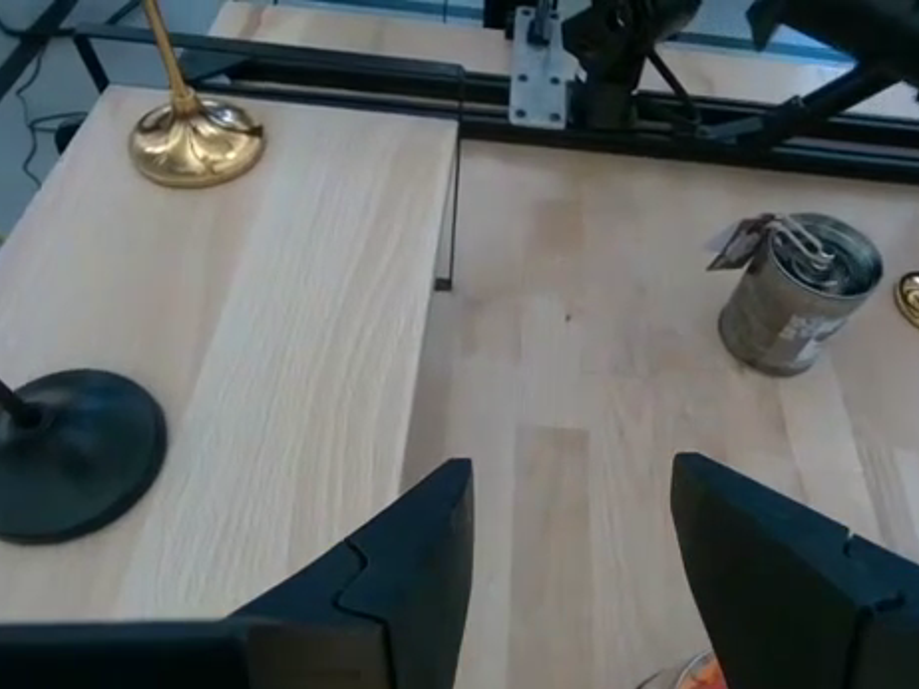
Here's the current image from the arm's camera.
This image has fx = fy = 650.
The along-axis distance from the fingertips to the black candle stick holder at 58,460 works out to 10.1 centimeters.
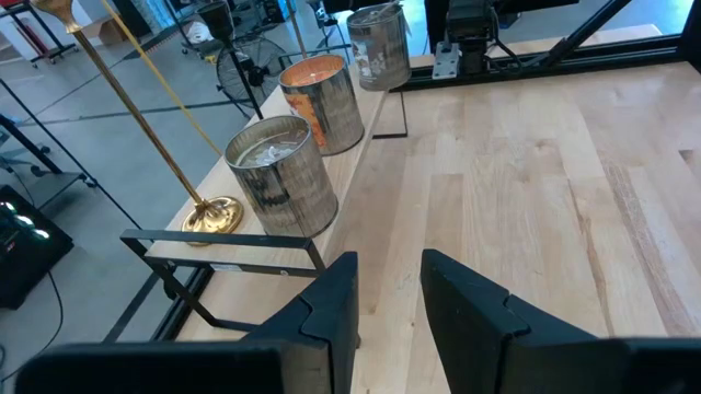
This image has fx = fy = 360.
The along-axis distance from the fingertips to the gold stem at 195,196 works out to 24.5 centimeters.
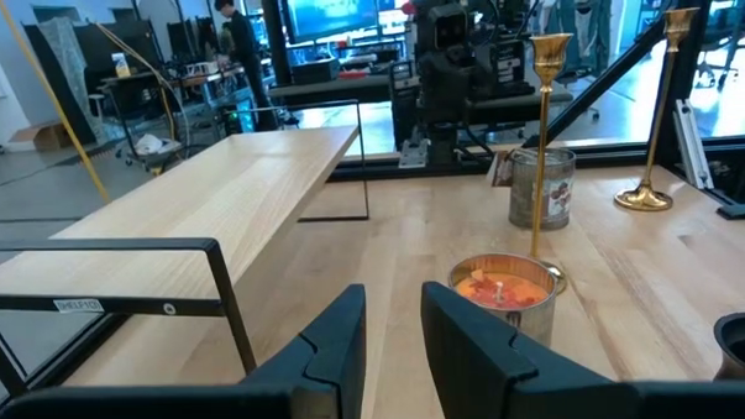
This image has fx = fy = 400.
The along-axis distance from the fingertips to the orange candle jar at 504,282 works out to 18.1 centimeters.
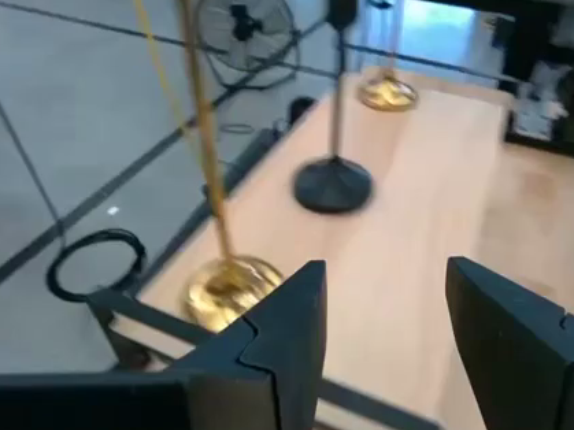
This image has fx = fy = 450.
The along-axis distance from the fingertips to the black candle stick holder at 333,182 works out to 24.9 centimeters.
